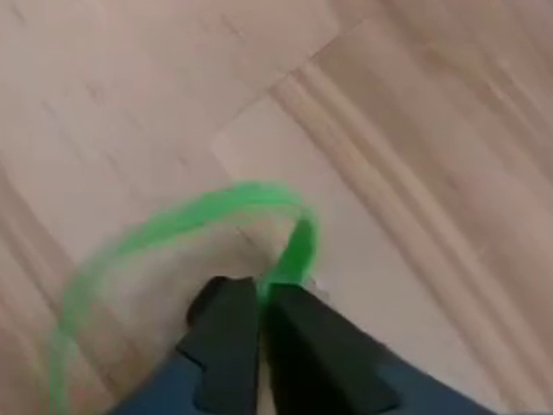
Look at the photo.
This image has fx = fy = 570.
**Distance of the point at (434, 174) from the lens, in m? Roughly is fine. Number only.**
0.11

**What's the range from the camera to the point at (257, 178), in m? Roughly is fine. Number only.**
0.11

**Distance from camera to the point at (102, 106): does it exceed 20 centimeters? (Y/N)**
N

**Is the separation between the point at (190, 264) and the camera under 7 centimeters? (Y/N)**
N

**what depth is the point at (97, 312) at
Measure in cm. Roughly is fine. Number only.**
11

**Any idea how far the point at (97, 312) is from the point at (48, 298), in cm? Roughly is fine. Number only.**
1

